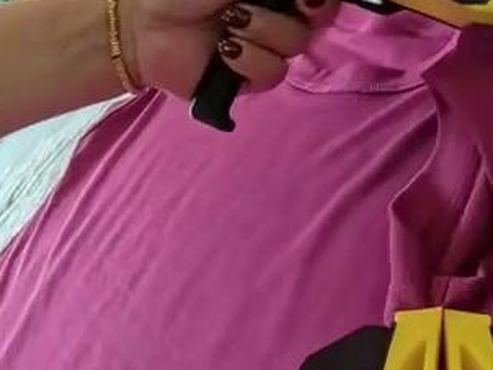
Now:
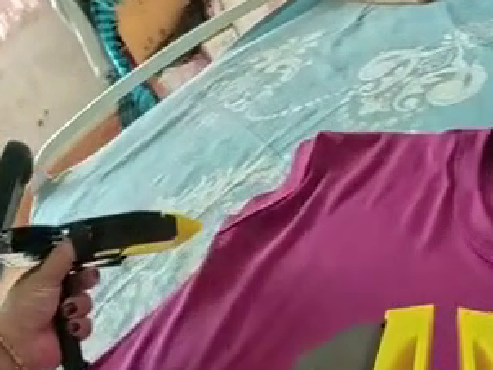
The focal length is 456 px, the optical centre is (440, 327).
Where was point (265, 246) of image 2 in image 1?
[121, 136]
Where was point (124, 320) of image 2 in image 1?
[8, 237]
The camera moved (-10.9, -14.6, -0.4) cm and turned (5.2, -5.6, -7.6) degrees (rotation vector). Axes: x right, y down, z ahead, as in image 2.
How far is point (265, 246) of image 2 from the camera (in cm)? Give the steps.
In image 1: (121, 136)
Lens distortion: too large to triangulate
Depth by eye ~ 52.3 cm
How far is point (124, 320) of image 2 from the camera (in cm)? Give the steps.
In image 1: (8, 237)
Lens distortion: too large to triangulate
Depth by eye ~ 52.7 cm
